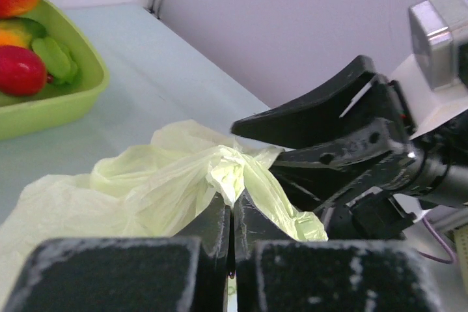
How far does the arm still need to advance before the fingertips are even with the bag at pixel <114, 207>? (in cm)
0.9cm
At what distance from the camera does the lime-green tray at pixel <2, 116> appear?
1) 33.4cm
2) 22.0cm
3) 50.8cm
1
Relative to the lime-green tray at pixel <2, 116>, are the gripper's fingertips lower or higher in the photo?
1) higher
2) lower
2
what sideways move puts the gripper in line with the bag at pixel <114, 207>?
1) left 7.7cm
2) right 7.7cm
1
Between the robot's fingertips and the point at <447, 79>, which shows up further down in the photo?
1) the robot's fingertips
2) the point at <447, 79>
1
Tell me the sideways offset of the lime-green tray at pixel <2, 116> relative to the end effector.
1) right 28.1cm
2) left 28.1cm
2
